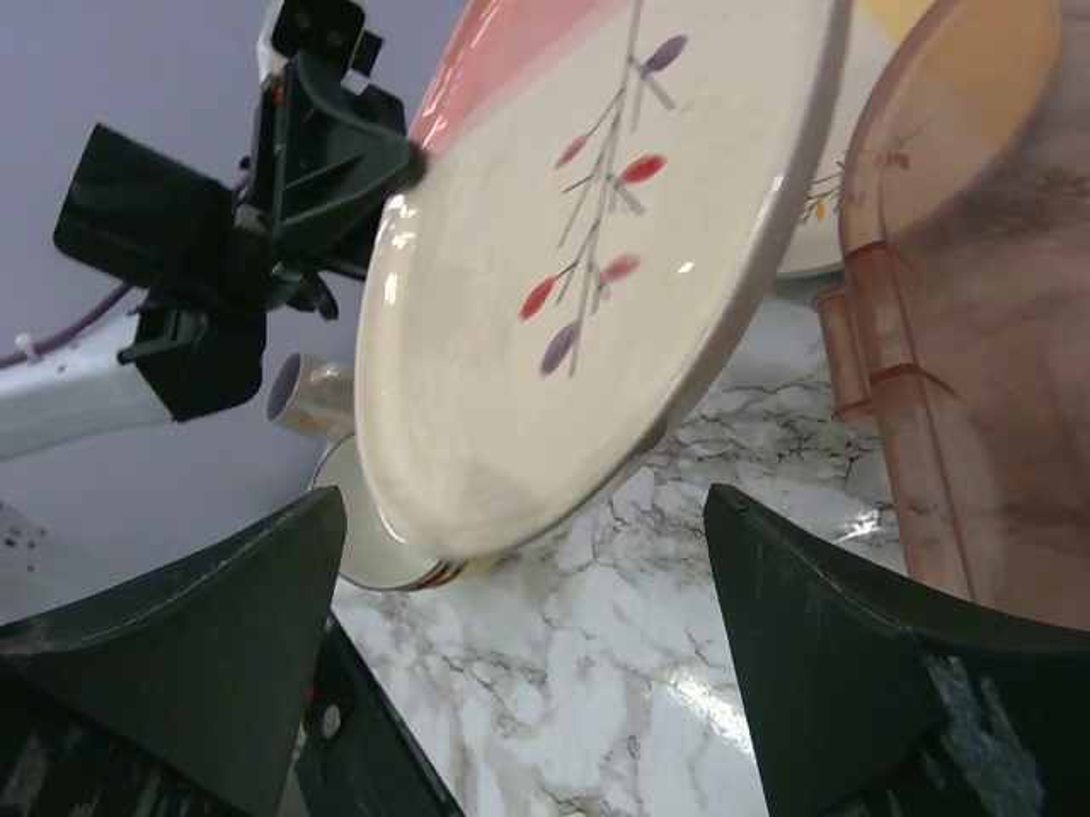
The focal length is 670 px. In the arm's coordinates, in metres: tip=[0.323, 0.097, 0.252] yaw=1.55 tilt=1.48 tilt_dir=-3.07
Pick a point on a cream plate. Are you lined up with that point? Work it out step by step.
Cream plate: pixel (573, 273)
Going straight down, the gripper lands at: (522, 500)
Error right in the picture ~ 0.025 m
Error up in the picture ~ 0.046 m
Picture right, in the arm's axes = (cos(yaw), sin(yaw)) = (cos(1.55), sin(1.55)) = (0.021, 1.000)
Picture up, in the arm's axes = (-sin(yaw), cos(yaw)) = (-1.000, 0.021)
Move = error right * picture right + error up * picture up = 0.025 * (0.021, 1.000) + 0.046 * (-1.000, 0.021) = (-0.045, 0.026) m
Target = tip + move = (0.323, 0.097) + (-0.045, 0.026) = (0.278, 0.123) m
Distance to move = sqrt((-0.045)**2 + 0.026**2) = 0.052 m
Lined up (within 0.02 m)? 0.052 >= 0.02, so no
